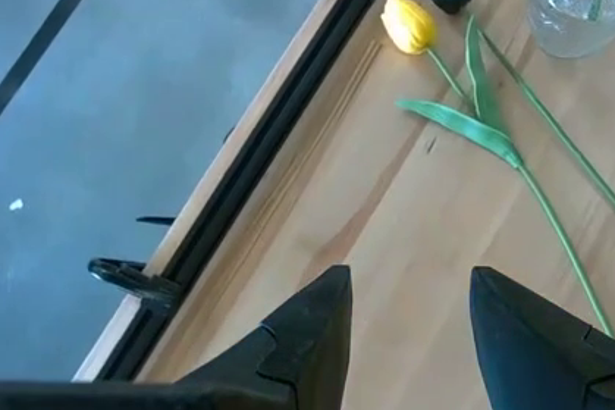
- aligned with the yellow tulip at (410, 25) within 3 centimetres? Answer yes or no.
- No
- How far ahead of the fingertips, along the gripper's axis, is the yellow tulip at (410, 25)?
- I'd say 297 millimetres.
